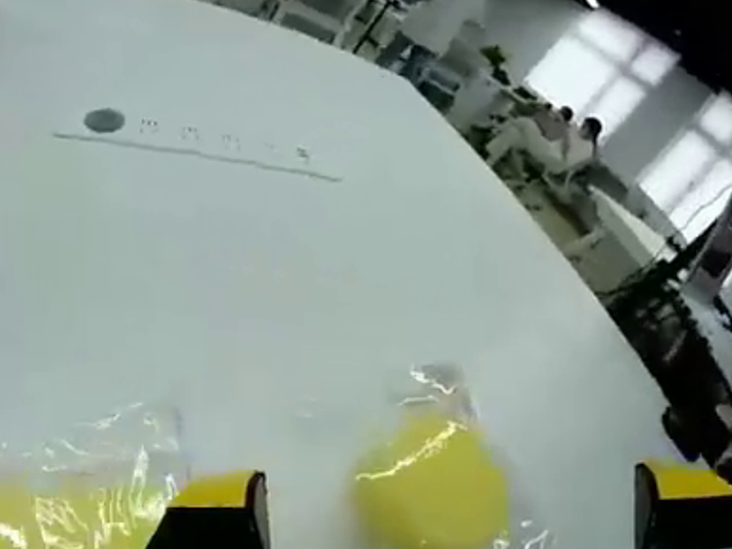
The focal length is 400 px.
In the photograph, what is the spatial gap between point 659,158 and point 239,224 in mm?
4835

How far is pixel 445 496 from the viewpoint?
0.548 feet

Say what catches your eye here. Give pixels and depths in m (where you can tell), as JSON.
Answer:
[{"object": "round yellow silicone block", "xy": [432, 491], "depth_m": 0.167}, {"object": "small dark disc", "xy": [104, 122]}, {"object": "square yellow silicone block", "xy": [29, 538]}]

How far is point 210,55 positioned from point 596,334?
685mm

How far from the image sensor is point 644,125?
11.898 feet

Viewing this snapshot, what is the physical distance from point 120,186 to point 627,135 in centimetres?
501.0

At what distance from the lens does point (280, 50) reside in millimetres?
650

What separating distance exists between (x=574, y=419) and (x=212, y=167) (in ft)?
1.316

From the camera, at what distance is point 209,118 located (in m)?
0.370

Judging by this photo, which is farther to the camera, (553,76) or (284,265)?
(553,76)

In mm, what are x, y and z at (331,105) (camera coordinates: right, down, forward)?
(-60, -252, 568)

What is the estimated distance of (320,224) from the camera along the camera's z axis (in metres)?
0.344

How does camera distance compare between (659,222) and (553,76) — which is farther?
(553,76)

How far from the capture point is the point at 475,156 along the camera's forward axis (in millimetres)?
795

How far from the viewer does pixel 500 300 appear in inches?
16.30

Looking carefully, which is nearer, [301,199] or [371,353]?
[371,353]

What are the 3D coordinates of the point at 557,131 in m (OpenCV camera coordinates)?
(1.791, -1.421, 3.401)

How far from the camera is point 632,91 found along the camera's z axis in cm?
369.6
